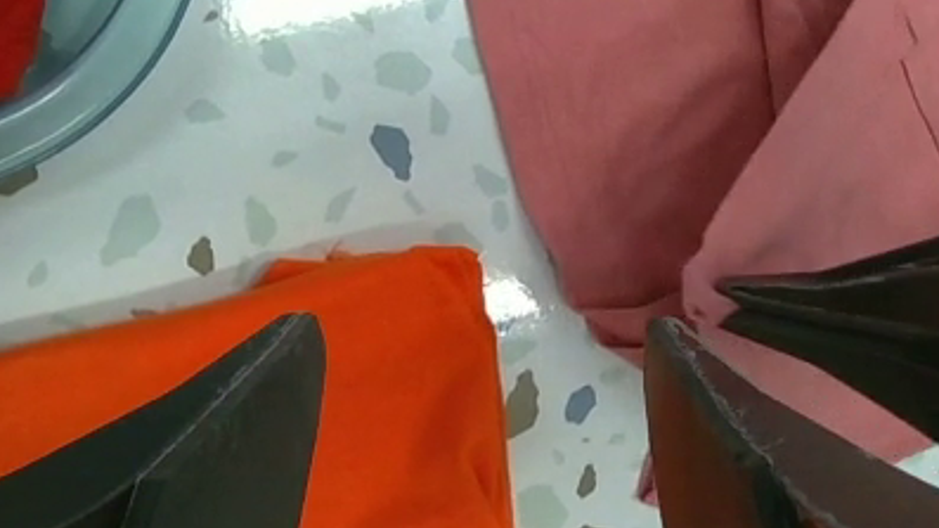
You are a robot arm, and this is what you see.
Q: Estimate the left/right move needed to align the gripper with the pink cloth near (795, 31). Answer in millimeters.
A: 118 millimeters right.
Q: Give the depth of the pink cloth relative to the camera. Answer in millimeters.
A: 377 millimeters.
